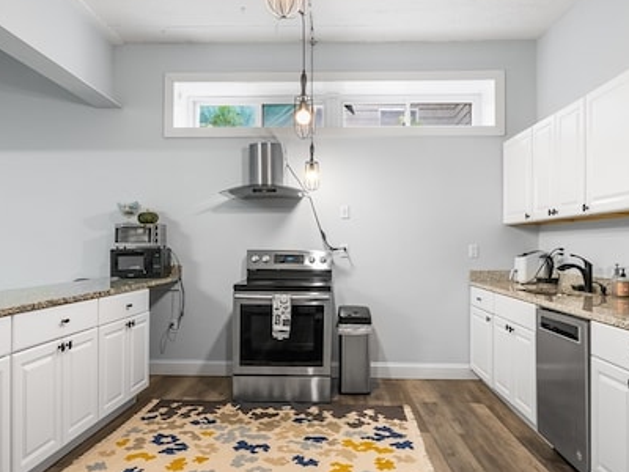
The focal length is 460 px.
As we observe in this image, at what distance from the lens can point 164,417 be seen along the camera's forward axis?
2950 mm

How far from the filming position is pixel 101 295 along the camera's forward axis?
270 centimetres

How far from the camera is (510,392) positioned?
9.66ft

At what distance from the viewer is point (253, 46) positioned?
4.10 meters

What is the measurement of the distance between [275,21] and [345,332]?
253cm

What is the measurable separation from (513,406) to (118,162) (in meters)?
3.69

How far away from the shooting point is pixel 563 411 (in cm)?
222

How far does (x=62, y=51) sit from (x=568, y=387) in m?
3.78

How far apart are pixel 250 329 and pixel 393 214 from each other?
5.26 feet

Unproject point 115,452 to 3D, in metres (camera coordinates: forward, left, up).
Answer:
(2.45, 1.09, -1.19)

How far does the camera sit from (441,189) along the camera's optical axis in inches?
156

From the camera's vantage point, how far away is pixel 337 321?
3.64 meters

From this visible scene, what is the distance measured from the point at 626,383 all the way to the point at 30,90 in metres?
4.75

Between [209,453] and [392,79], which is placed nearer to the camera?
[209,453]

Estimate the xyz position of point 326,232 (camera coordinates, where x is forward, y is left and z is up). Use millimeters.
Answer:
(3984, -106, 25)

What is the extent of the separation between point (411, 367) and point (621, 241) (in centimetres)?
190

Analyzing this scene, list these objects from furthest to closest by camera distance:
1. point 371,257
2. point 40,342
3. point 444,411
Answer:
point 371,257 → point 444,411 → point 40,342

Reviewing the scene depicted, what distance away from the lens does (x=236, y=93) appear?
4.19m

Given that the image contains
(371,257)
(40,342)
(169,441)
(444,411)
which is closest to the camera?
(40,342)

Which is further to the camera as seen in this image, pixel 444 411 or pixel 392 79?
pixel 392 79

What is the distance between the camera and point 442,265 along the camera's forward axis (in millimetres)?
3941

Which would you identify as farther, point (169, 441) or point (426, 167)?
point (426, 167)

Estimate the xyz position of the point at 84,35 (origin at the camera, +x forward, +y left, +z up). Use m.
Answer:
(3.60, 1.75, 1.51)
